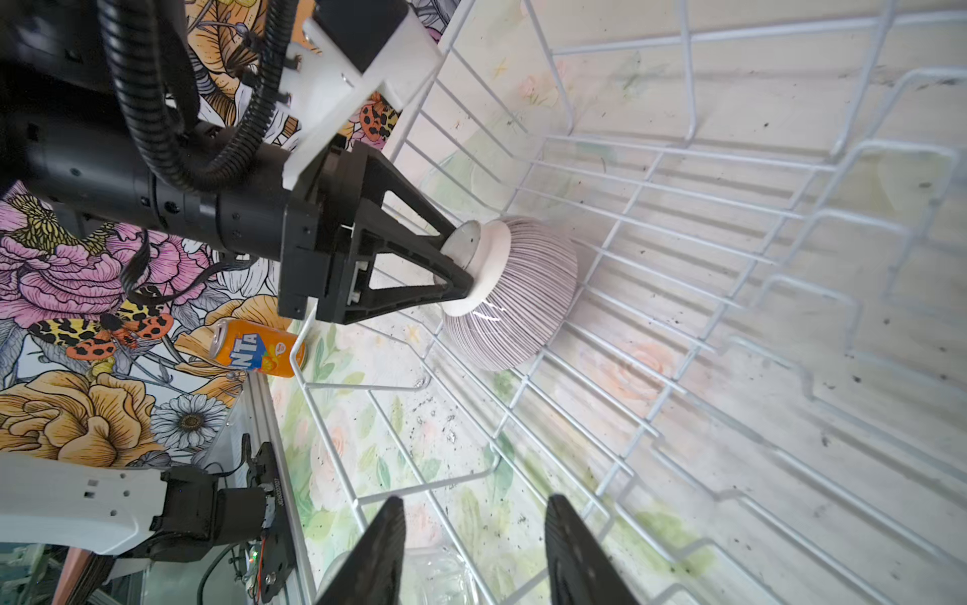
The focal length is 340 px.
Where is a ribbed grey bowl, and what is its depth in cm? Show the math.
Position in the image: (505, 330)
Edges: (476, 366), (553, 231)
Size in pixels = √((553 - 476)² + (366 - 231)²) = 155 px
Real size ≈ 9.8 cm
Distance = focal length × real size / size in pixels = 340 × 9.8 / 155 = 21.5 cm
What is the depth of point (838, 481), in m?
0.156
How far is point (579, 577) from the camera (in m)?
0.064
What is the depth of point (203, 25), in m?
0.449
